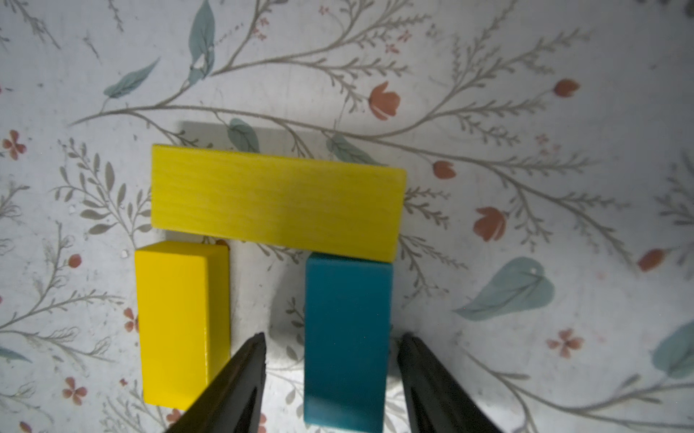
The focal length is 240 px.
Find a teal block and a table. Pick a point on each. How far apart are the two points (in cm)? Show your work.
Teal block: pixel (347, 337), depth ≈ 8.4 cm
Table: pixel (526, 112), depth ≈ 8.2 cm
Offset in the image plane ≈ 9.4 cm
Depth offset = 8.4 - 8.2 = 0.2 cm
Total distance = √(offset in the image plane² + depth offset²) = √(9.4² + 0.2²) = 9.4 cm
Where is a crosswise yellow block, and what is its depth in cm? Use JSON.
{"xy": [278, 198], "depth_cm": 8.2}
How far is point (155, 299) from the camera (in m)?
0.092
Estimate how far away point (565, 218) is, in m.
0.084
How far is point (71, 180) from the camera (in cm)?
10.9
